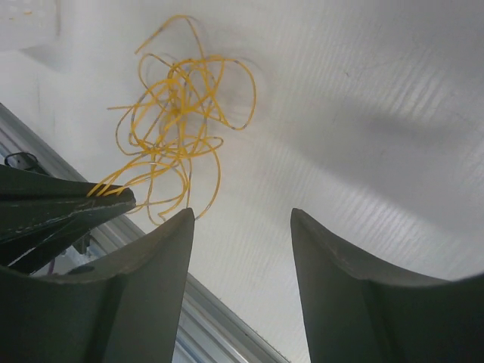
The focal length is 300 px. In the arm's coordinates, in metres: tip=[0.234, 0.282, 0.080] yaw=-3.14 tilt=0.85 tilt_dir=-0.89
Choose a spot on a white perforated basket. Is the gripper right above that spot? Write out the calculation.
White perforated basket: at (27, 20)
Going straight down, the gripper lands at: (299, 189)
Offset right in the image ≈ -0.276 m
Offset up in the image ≈ 0.139 m
Image right, in the arm's axes = (cos(yaw), sin(yaw)) = (cos(-3.14), sin(-3.14)) = (-1.000, -0.002)
Image up, in the arm's axes = (-sin(yaw), cos(yaw)) = (0.002, -1.000)
Move = offset right * image right + offset up * image up = -0.276 * (-1.000, -0.002) + 0.139 * (0.002, -1.000) = (0.276, -0.138) m
Target = tip + move = (0.234, 0.282) + (0.276, -0.138) = (0.510, 0.144) m
Distance to move = sqrt(0.276^2 + (-0.138)^2) = 0.309 m
Lined up (within 0.02 m)? 0.309 >= 0.02, so no
